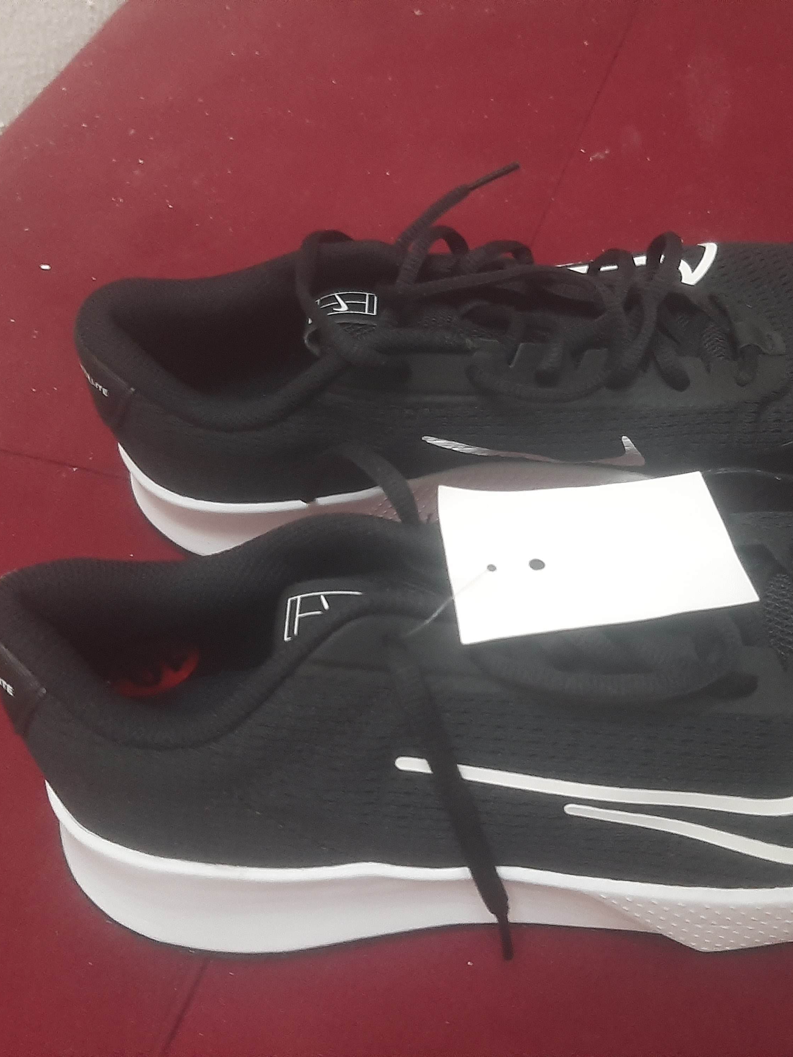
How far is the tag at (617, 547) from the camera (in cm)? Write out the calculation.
Edge pixels: (447, 571), (728, 532)
Actual span ≈ 6.7 cm
Span in the image = √((728 − 447)² + (571 − 532)²) = 284 px
Focal length ≈ 1100 px
Distance = focal length × actual span / span in the image = 1100 × 6.7 / 284 = 26.0 cm
